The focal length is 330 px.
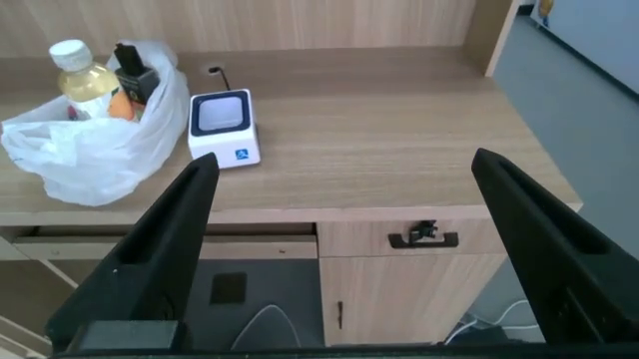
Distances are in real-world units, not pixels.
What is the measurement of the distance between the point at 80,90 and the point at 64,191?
0.133 meters

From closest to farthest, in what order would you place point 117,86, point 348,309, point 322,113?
point 117,86
point 322,113
point 348,309

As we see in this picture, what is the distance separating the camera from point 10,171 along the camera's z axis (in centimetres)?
46.6

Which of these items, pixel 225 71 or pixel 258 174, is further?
pixel 225 71

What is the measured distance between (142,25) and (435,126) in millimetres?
625

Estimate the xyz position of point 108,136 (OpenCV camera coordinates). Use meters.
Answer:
(-0.261, -0.049, 0.399)

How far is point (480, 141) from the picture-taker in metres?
0.533

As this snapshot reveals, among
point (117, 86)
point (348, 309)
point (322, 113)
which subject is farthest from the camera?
point (348, 309)

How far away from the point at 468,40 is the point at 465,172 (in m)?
0.389

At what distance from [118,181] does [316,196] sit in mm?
270

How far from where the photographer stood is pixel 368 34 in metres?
0.706

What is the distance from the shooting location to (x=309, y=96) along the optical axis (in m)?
0.611

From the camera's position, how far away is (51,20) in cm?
66.5

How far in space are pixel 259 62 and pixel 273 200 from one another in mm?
375

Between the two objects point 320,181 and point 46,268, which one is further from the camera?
point 46,268

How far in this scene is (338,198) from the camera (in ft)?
1.484

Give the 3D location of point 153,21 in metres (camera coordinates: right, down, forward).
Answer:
(-0.345, -0.321, 0.671)

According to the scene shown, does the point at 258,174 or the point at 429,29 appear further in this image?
the point at 429,29

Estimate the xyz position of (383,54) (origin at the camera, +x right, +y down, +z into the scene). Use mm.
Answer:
(141, -267, 713)

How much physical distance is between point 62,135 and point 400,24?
632mm

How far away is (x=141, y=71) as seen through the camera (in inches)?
20.14

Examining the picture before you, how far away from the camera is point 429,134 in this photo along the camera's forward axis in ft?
1.784

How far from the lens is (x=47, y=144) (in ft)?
1.191
